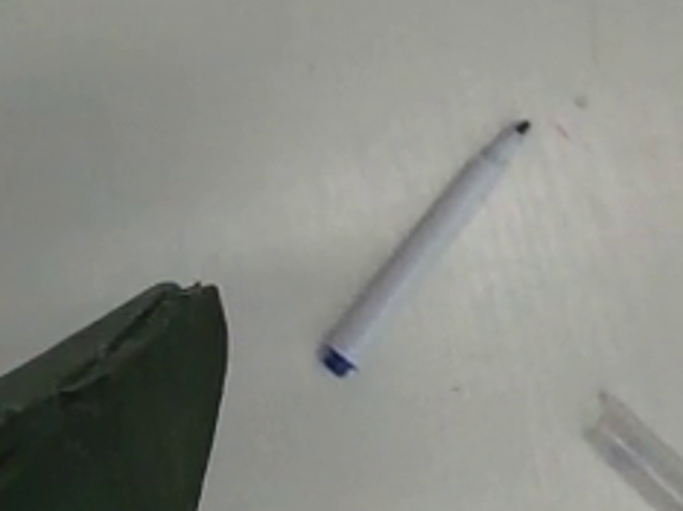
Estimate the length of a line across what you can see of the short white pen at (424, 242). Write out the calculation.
Real span ≈ 8.6 cm
Edge pixels: (328, 370), (516, 121)
Apparent span = √((516 − 328)² + (370 − 121)²) = 312 px
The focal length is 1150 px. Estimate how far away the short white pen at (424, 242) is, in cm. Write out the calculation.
Distance from the camera = focal length × real span / apparent span = 1150 × 8.6 / 312 = 31.7 cm
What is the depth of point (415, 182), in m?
0.319
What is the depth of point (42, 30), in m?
0.298
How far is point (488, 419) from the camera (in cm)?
32.1
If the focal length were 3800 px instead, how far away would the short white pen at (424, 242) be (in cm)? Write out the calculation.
Distance from the camera = focal length × real span / apparent span = 3800 × 8.6 / 312 = 104.7 cm
